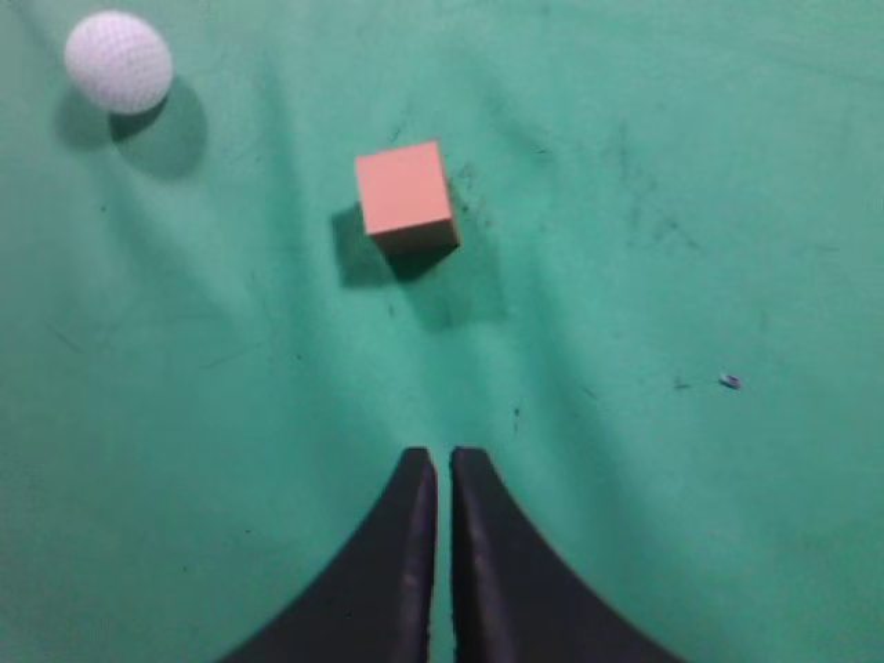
fingertips—the cube block at (404, 185) distance? 5.5 in
